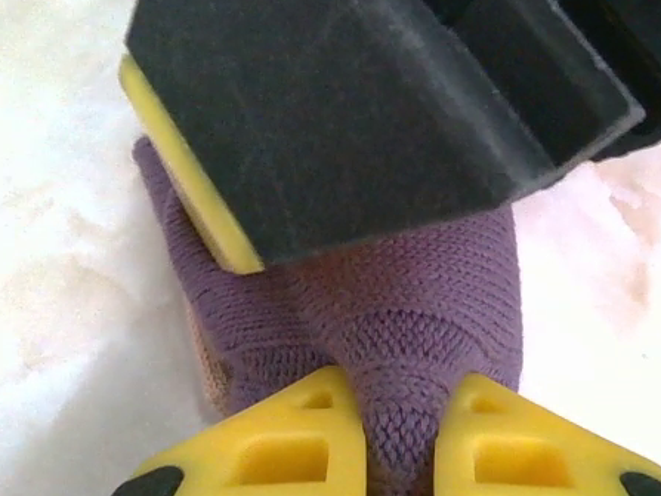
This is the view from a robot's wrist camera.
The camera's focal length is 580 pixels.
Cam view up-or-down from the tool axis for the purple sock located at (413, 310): Up
